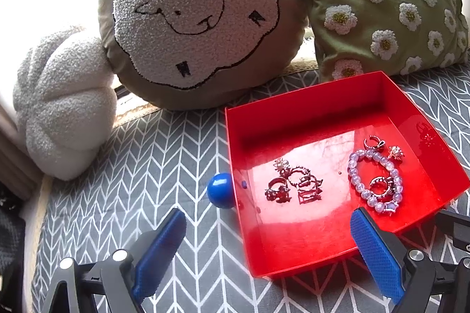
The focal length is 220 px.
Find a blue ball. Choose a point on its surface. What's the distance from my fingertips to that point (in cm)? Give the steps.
Where the fingertips would meet: at (264, 206), depth ≈ 13.1 cm
Blue ball: at (221, 190), depth ≈ 18.9 cm
Ahead = object depth − fingertip depth = 18.9 − 13.1 = 5.8 cm
Right of the fingertips ≈ -3.9 cm
Down from the fingertips ≈ 0.1 cm
Total distance = √(ahead² + right² + down²) = √(5.8² + (-3.9)² + 0.1²) = 7.0 cm
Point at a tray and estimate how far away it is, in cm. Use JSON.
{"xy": [266, 127], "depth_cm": 26.5}
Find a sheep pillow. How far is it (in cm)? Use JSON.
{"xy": [195, 11], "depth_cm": 22.3}
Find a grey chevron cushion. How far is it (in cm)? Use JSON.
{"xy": [195, 286], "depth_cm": 17.7}
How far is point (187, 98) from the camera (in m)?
0.310
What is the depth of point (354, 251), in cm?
14.1
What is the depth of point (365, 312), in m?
0.133
